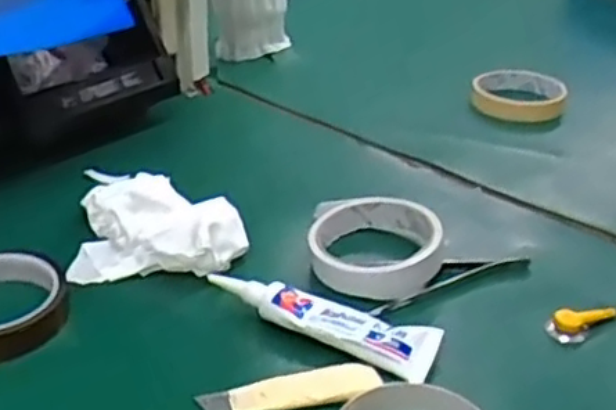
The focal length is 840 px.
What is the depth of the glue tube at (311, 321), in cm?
51.9
